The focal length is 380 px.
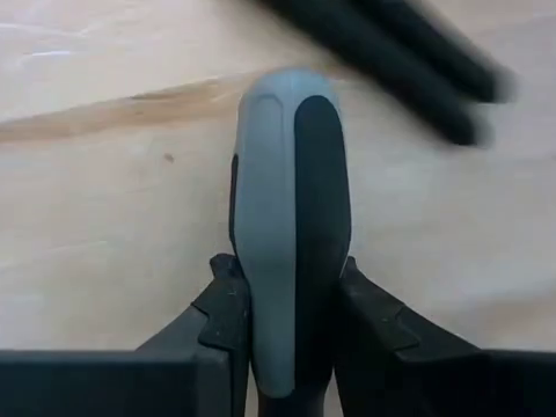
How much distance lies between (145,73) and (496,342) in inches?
5.56

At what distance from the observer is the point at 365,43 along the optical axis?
114mm

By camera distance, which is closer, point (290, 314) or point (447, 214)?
point (290, 314)

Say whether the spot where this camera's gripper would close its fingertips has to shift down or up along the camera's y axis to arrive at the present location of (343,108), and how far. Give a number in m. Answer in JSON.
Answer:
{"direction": "up", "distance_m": 0.052}

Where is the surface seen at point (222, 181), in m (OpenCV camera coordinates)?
(-0.017, -0.008, 0.116)

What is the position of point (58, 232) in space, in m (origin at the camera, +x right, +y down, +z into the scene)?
(-0.066, 0.007, 0.109)

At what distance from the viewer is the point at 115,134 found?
0.368 feet

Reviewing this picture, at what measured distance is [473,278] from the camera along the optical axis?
12.5cm

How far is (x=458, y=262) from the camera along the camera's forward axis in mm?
124

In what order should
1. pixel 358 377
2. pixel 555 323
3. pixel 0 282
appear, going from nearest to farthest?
pixel 358 377 < pixel 0 282 < pixel 555 323

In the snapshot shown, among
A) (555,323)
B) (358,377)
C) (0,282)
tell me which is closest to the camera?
(358,377)

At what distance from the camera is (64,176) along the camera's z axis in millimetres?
110

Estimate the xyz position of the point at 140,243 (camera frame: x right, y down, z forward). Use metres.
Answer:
(-0.042, 0.011, 0.112)

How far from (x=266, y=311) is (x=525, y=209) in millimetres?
98

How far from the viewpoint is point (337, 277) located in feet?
0.29

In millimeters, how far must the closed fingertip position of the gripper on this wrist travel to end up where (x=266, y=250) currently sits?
30

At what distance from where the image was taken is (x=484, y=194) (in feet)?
0.42

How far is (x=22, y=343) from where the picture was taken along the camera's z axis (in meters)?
0.11

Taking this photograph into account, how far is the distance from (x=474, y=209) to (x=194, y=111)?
0.10 metres

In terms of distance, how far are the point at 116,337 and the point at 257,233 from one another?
6.1 cm

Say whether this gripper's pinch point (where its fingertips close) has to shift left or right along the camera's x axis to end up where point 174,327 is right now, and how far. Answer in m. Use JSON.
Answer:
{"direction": "left", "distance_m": 0.022}

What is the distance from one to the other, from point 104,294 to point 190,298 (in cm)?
2.6

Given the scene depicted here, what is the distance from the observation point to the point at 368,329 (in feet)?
0.23

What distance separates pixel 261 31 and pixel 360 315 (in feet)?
0.30

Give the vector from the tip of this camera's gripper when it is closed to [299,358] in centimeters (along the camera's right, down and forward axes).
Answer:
(0.1, 1.4, -2.6)

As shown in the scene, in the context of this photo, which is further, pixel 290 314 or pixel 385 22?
pixel 385 22

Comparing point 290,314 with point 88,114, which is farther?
point 88,114
